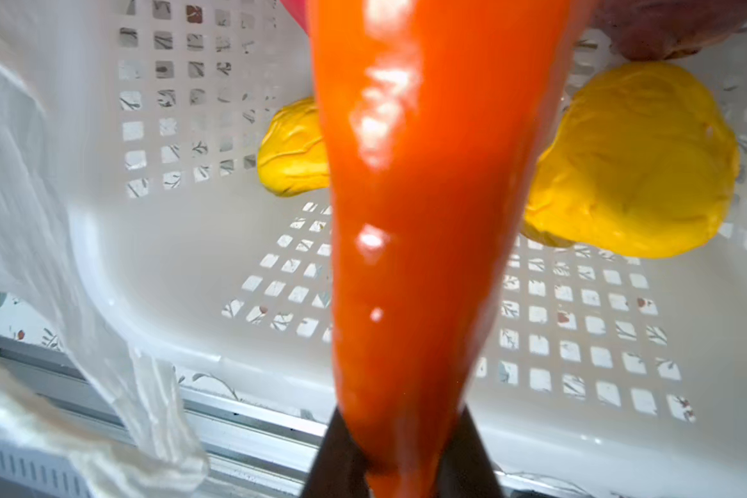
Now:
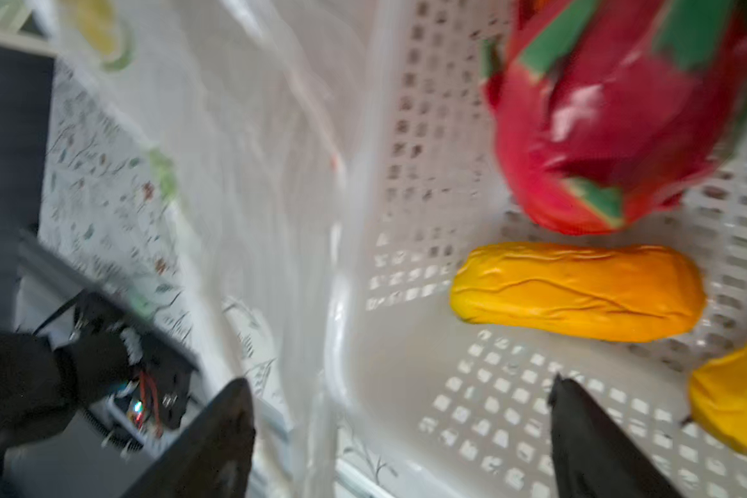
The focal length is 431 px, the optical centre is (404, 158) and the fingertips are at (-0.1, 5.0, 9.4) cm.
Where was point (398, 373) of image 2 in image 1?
[191, 266]
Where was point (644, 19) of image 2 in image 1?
out of view
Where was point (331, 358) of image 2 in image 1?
[88, 272]
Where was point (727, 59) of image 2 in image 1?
out of view
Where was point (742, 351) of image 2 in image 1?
[551, 145]
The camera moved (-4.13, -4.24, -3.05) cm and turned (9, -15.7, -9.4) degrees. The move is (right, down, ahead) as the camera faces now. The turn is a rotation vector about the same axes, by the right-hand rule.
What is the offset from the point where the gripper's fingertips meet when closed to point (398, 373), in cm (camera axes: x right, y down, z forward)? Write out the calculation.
In image 1: (191, 266)
Lens distortion: small
Corrected for the turn = (191, 266) rotated by (-9, 15.7, 9.4) degrees = (298, 301)
Shift in x = 298 - 398 = -100 px
Pixels from centre = 298 - 404 = -106 px
Depth = (focal length × move right - pixels from centre × move ahead) / shift = (431 × (-4.13) - (-106) × (-3.05)) / (-100) = (-1780.03 - 323.3) / (-100) = -2103.33 / (-100) = 21.0 cm
Right of the camera ≈ -0.3 cm
Down from the camera ≈ 9.9 cm
From the fingertips = (right, down, depth) - fingertips = (-0.3, 9.9, 21.0) - (-0.1, 5.0, 9.4) = (-0.2, 4.9, 11.6) cm
Between the fingers? no
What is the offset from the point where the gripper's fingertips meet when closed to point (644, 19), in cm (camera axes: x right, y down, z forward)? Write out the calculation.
In image 1: out of view, so can't triangulate
Depth ≈ 14.2 cm
Right of the camera ≈ 7.9 cm
Down from the camera ≈ -4.3 cm
From the fingertips = (right, down, depth) - fingertips = (7.9, -4.3, 14.2) - (-0.1, 5.0, 9.4) = (8.0, -9.3, 4.8) cm
Between the fingers? no
